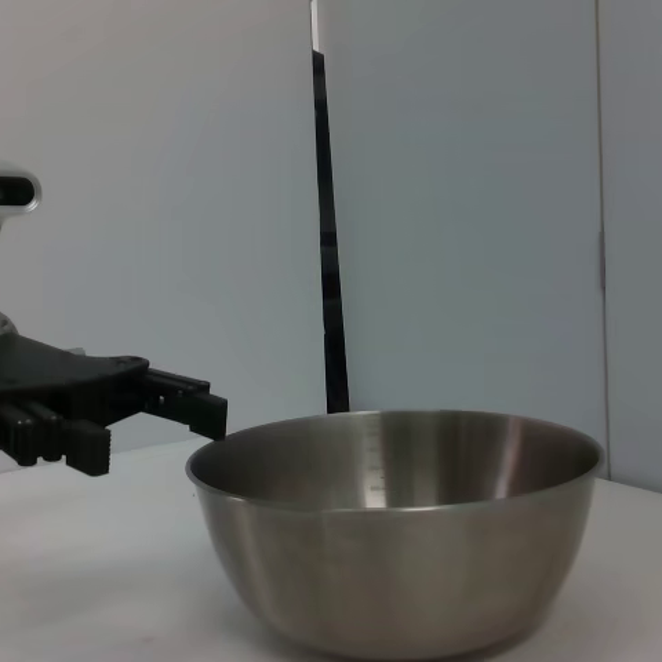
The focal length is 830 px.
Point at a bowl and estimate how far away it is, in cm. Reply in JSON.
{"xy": [377, 534], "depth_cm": 36.4}
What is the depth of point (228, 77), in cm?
92.7
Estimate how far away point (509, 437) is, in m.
0.519
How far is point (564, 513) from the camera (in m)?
0.391
